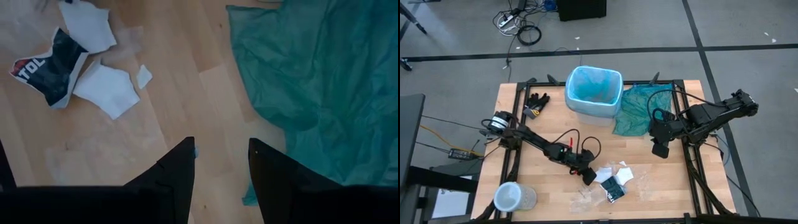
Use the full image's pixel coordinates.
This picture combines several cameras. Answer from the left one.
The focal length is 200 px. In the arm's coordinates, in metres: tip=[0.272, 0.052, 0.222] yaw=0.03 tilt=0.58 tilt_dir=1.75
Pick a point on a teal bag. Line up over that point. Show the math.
Teal bag: pixel (311, 81)
Going straight down, the gripper lands at: (223, 153)
Error right in the picture ≈ 0.131 m
Error up in the picture ≈ 0.104 m
Picture right, in the arm's axes = (cos(yaw), sin(yaw)) = (cos(0.03), sin(0.03)) = (1.000, 0.030)
Picture up, in the arm's axes = (-sin(yaw), cos(yaw)) = (-0.030, 1.000)
Move = error right × picture right + error up × picture up = 0.131 × (1.000, 0.030) + 0.104 × (-0.030, 1.000) = (0.128, 0.108) m
Target = tip + move = (0.272, 0.052) + (0.128, 0.108) = (0.400, 0.160) m
Length of the move = √(0.128² + 0.108²) = 0.167 m
Lined up already (within 0.02 m)? 0.167 ≥ 0.02, so no
